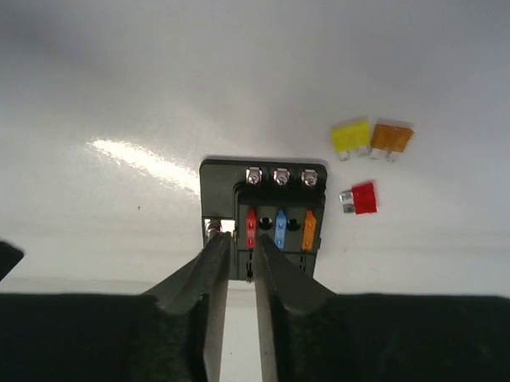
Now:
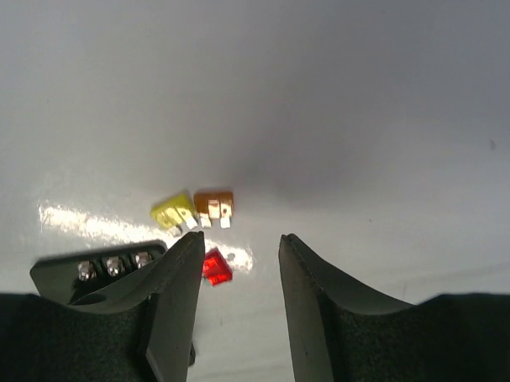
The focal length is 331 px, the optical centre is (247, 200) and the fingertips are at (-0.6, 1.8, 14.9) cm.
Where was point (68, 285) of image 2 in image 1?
[231, 186]
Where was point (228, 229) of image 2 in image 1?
[392, 164]
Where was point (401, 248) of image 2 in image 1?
out of view
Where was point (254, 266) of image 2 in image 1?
[399, 206]
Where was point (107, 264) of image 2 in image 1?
[274, 174]
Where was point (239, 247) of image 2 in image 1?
[395, 184]
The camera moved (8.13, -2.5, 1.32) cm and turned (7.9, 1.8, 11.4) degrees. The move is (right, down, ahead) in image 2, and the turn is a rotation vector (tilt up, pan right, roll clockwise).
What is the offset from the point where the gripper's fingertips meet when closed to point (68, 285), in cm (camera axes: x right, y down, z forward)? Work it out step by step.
Match in image 1: (231, 186)
Lens distortion: small
With the camera's turn undone = (231, 186) rotated by (-7.9, -1.8, -11.4) degrees = (223, 236)
Shift in x = 223 - 68 = 155 px
Pixels from centre = 223 - 247 = -24 px
Depth = (focal length × move right - pixels from centre × move ahead) / shift = (331 × 8.13 - (-24) × 1.32) / 155 = (2691.03 - (-31.68)) / 155 = 2722.71 / 155 = 17.6 cm
Right of the camera = (x - centre x) × depth / focal length = (68 - 247) × 17.6 / 331 = -9.5 cm
Down from the camera = (y - centre y) × depth / focal length = (285 - 200) × 17.6 / 331 = 4.5 cm
From the fingertips = (right, down, depth) - fingertips = (-9.5, 4.5, 17.6) - (-0.6, 1.8, 14.9) = (-8.9, 2.7, 2.7) cm
Between the fingers? no
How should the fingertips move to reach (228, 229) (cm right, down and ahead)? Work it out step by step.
Match in image 1: (392, 164)
Lens distortion: small
With the camera's turn undone = (392, 164) rotated by (-7.9, -1.8, -11.4) degrees = (373, 183)
Shift in x = 373 - 228 = 145 px
Pixels from centre = 373 - 247 = 126 px
Depth = (focal length × move right - pixels from centre × move ahead) / shift = (331 × 8.13 - 126 × 1.32) / 145 = (2691.03 - 166.32) / 145 = 2524.71 / 145 = 17.4 cm
Right of the camera = (x - centre x) × depth / focal length = (228 - 247) × 17.4 / 331 = -1.0 cm
Down from the camera = (y - centre y) × depth / focal length = (229 - 200) × 17.4 / 331 = 1.5 cm
From the fingertips = (right, down, depth) - fingertips = (-1.0, 1.5, 17.4) - (-0.6, 1.8, 14.9) = (-0.4, -0.3, 2.5) cm
Between the fingers? no
